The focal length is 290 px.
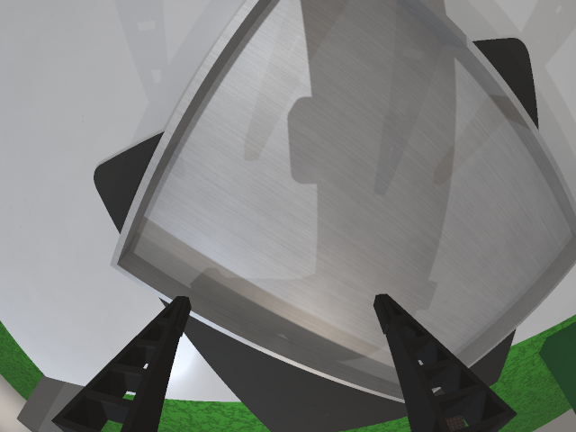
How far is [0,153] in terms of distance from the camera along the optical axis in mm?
151

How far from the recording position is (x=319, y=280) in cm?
18.1

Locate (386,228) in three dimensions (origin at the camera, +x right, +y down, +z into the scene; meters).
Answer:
(0.058, 0.007, 0.164)

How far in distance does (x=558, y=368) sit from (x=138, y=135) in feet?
7.61

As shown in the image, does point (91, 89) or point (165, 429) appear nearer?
point (91, 89)

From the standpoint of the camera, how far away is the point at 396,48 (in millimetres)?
122

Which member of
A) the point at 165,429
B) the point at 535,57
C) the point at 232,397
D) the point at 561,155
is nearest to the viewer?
the point at 535,57

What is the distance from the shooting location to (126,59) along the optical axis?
0.13 metres

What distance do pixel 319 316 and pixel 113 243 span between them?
0.16 m

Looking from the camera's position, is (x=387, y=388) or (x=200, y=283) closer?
(x=200, y=283)

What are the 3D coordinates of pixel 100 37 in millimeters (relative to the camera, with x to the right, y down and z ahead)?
(-111, -106, 123)

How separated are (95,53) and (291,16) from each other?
11.7 centimetres

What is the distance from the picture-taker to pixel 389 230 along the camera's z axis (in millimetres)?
165

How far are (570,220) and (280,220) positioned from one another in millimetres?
228

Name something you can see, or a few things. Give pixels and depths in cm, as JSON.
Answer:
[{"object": "tray", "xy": [350, 190], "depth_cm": 15.5}]

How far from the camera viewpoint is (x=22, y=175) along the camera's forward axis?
0.16 metres

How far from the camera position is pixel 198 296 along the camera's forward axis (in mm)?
187

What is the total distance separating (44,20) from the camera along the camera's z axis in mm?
112
